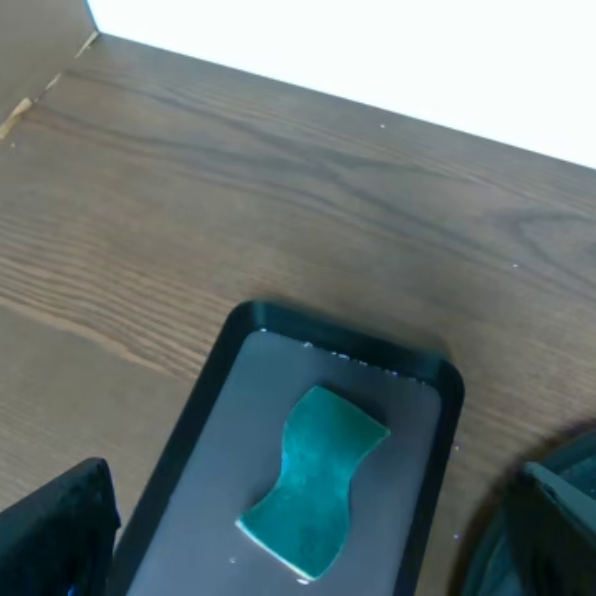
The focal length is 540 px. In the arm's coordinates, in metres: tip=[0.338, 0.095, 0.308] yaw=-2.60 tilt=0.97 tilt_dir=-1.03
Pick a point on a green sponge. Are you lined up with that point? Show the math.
Green sponge: pixel (297, 522)
Going straight down, the gripper lands at: (304, 568)
Offset right in the image ≈ -0.005 m
Offset up in the image ≈ 0.028 m
Image right, in the arm's axes = (cos(yaw), sin(yaw)) = (cos(-2.60), sin(-2.60)) = (-0.857, -0.516)
Image up, in the arm's axes = (-sin(yaw), cos(yaw)) = (0.516, -0.857)
Move = offset right · image right + offset up · image up = -0.005 · (-0.857, -0.516) + 0.028 · (0.516, -0.857) = (0.019, -0.021) m
Goal = tip + move = (0.338, 0.095) + (0.019, -0.021) = (0.357, 0.074) m
Length of the move = √(0.019² + (-0.021)²) = 0.028 m
Lined up (within 0.02 m)? 0.028 ≥ 0.02, so no
